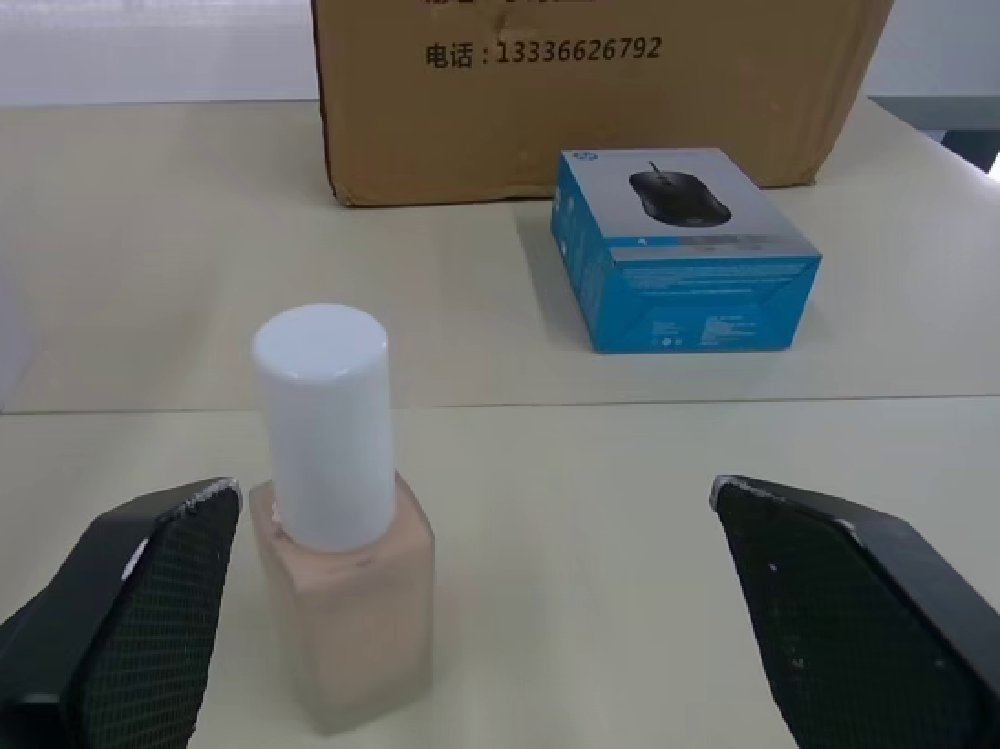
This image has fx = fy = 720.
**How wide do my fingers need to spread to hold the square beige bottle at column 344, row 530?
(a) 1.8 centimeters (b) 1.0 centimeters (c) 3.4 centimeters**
c

